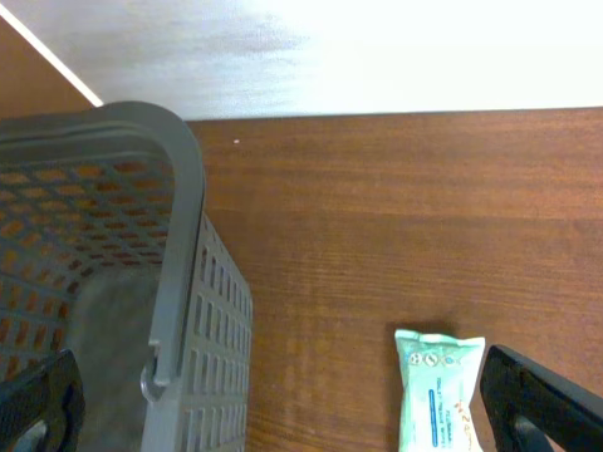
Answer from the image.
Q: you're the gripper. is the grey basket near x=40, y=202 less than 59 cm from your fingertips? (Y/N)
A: Y
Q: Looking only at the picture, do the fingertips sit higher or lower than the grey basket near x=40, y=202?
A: lower
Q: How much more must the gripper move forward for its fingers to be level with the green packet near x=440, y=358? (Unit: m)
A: 0.229
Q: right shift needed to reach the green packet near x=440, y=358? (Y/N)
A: Y
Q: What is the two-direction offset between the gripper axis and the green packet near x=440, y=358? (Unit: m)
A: 0.152 to the right, then 0.217 down
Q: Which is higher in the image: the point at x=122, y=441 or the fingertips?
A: the fingertips
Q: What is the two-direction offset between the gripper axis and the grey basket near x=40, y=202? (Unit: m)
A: 0.222 to the left, then 0.070 down
